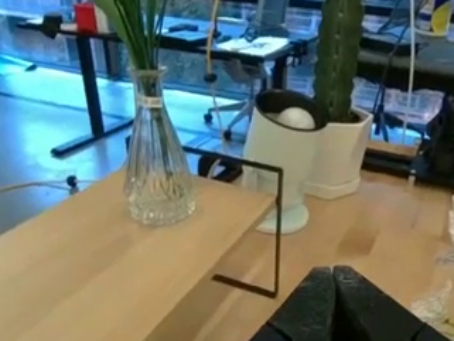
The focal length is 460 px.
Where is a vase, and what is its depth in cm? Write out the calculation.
Position in the image: (160, 193)
Edges: (134, 94), (168, 224)
Span in the image = √((168 - 134)² + (224 - 94)²) = 134 px
Real span ≈ 12.6 cm
Depth = focal length × real span / span in the image = 460 × 12.6 / 134 = 43.3 cm
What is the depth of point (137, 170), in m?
0.432
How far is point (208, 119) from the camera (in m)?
3.642
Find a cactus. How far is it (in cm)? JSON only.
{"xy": [341, 9], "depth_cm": 69.0}
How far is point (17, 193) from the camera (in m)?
2.590
